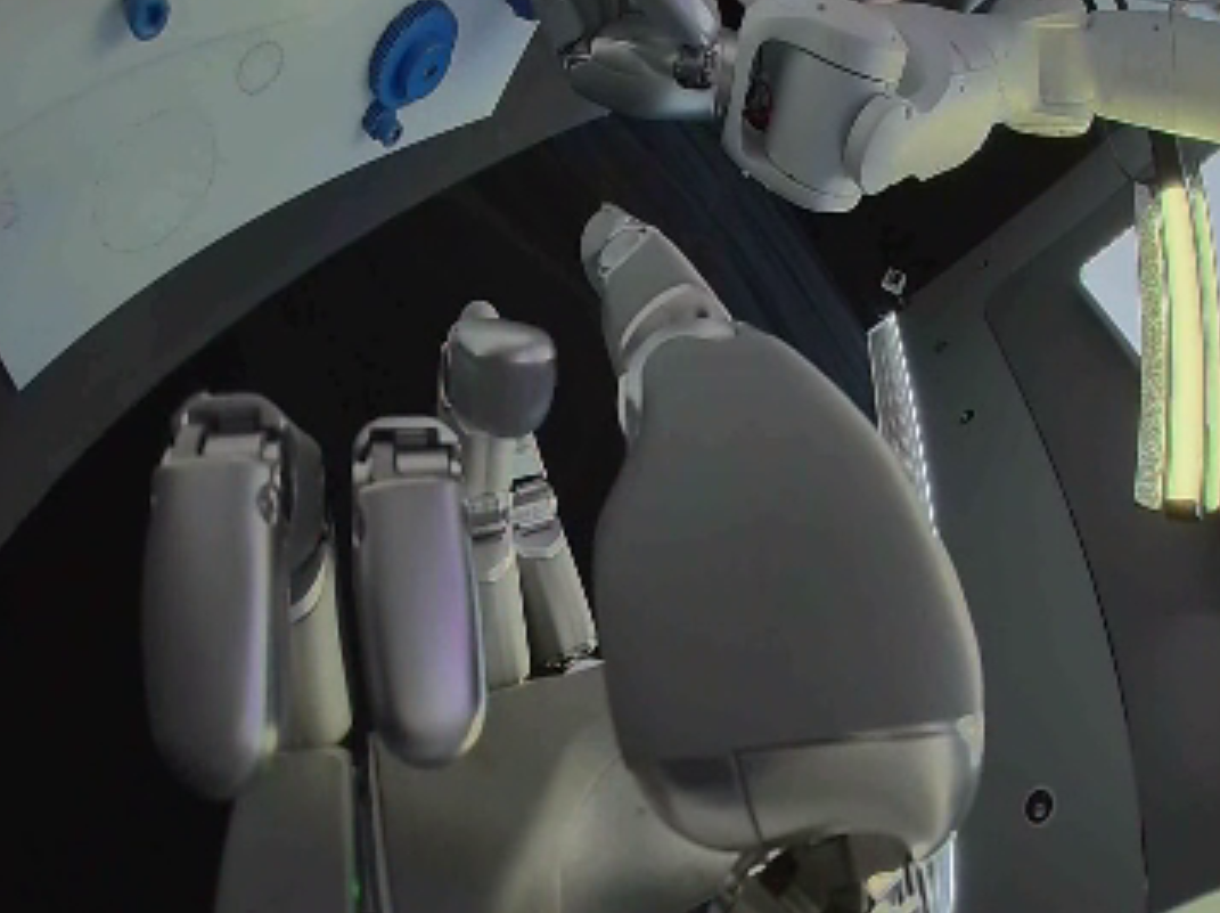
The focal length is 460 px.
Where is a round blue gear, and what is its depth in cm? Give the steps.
Pixel: (411, 53)
Endpoints: (389, 102), (439, 2)
Apparent span = √((439 - 389)² + (102 - 2)²) = 112 px
Physical span ≈ 5.5 cm
Depth = focal length · physical span / apparent span = 460 · 5.5 / 112 = 22.6 cm
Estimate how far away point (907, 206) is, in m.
2.284
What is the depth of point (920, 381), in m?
1.973
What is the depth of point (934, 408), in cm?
179.2
